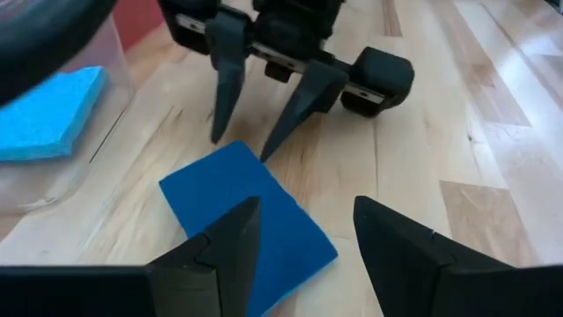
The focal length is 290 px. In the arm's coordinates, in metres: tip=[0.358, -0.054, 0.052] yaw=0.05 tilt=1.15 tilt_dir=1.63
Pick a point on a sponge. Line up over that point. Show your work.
Sponge: pixel (286, 228)
Going straight down, the gripper lands at: (305, 270)
Error right in the picture ≈ -0.010 m
Error up in the picture ≈ 0.024 m
Picture right, in the arm's axes = (cos(yaw), sin(yaw)) = (cos(0.05), sin(0.05)) = (0.999, 0.050)
Picture up, in the arm's axes = (-sin(yaw), cos(yaw)) = (-0.050, 0.999)
Move = error right × picture right + error up × picture up = -0.010 × (0.999, 0.050) + 0.024 × (-0.050, 0.999) = (-0.011, 0.023) m
New position = tip + move = (0.358, -0.054) + (-0.011, 0.023) = (0.347, -0.031) m
Distance to move = √((-0.011)² + 0.023²) = 0.025 m
Lined up to begin with (within 0.02 m)? 0.025 ≥ 0.02, so no
